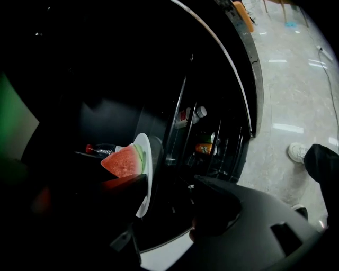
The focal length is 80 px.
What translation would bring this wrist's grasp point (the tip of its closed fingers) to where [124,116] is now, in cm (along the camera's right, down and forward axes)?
(-17.0, -13.0, 17.1)

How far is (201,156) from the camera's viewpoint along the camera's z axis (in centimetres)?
44.9

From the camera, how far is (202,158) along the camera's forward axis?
0.446m

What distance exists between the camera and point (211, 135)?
36.6 centimetres

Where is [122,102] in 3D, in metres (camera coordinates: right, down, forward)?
(-0.182, -0.127, 0.263)

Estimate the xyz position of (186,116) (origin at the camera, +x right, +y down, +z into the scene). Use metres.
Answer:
(0.063, -0.076, 0.289)

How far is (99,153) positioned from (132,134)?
0.466 ft

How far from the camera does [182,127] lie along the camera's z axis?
0.357 metres

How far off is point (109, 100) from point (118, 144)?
0.168 meters

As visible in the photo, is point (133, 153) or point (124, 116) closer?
point (133, 153)

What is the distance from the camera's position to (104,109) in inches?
9.30

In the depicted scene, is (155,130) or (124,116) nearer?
(124,116)

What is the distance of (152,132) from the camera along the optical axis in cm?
34.0

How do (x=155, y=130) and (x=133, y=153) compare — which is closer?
(x=133, y=153)

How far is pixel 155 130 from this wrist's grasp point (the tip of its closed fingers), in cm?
26.0

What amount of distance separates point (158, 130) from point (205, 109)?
8.37 inches

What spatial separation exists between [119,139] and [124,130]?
0.125 ft

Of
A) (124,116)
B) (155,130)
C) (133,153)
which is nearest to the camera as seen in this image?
(133,153)

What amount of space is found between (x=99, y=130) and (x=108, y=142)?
2.18 inches

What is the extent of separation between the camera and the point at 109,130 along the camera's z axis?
25.8 centimetres

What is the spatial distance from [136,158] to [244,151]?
409 mm

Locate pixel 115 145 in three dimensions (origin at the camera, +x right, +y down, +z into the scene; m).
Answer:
(-0.202, 0.034, 0.260)

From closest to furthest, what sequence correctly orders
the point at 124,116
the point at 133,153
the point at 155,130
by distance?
the point at 133,153 → the point at 124,116 → the point at 155,130

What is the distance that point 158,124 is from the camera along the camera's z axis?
1.135ft

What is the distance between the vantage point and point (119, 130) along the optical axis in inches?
10.93
